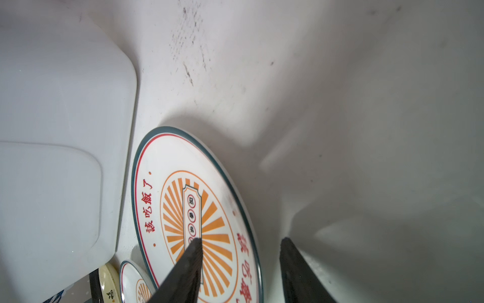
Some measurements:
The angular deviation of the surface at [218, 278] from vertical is 89 degrees.
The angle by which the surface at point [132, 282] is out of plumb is 72 degrees.
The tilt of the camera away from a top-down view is 38 degrees.
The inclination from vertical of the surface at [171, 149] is 70 degrees.
